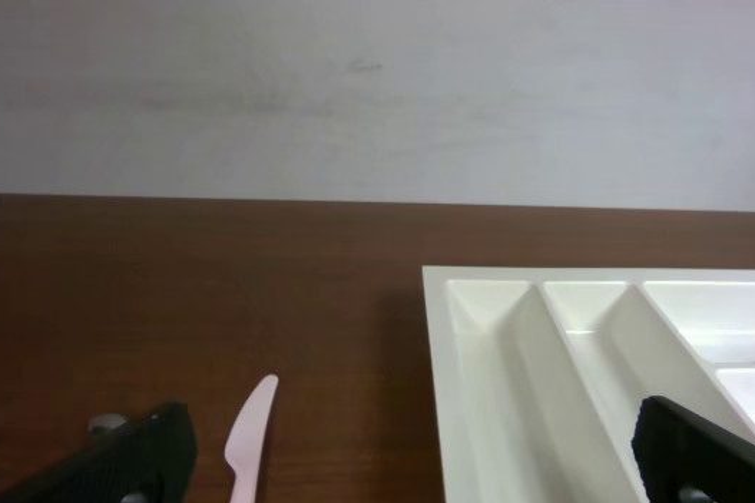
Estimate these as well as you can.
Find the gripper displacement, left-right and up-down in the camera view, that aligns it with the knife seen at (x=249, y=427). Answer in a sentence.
Aiming the tool tip at the knife seen at (x=249, y=427) without moving forward requires 105 millimeters to the left and 150 millimeters down.
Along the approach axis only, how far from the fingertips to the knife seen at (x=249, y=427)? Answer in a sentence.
Measured along the approach axis, the fingertips are short of the knife seen at (x=249, y=427) by 143 millimeters.
